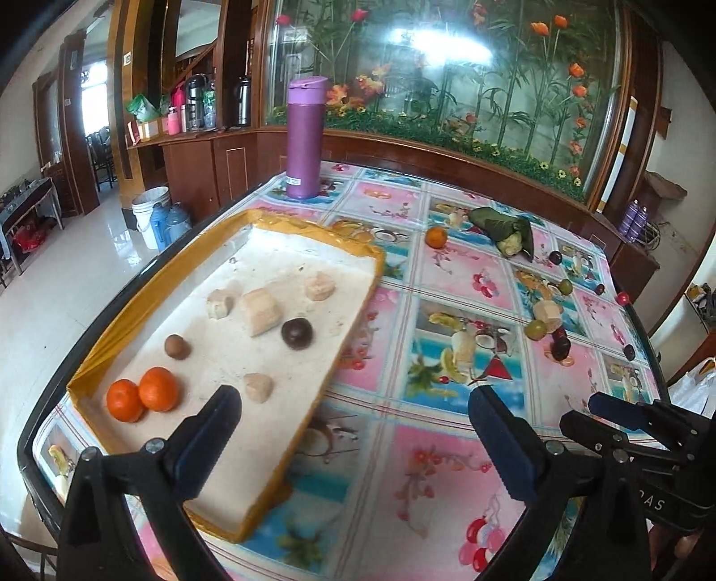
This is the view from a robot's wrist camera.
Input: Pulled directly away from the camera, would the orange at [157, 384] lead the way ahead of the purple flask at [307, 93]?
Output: No
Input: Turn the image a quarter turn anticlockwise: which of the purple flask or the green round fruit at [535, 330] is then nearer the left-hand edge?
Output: The purple flask
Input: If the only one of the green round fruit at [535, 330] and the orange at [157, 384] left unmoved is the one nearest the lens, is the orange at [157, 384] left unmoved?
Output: Yes
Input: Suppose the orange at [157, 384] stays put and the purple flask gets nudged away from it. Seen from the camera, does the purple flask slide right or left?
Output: Right
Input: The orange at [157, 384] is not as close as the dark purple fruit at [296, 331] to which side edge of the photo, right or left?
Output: Right
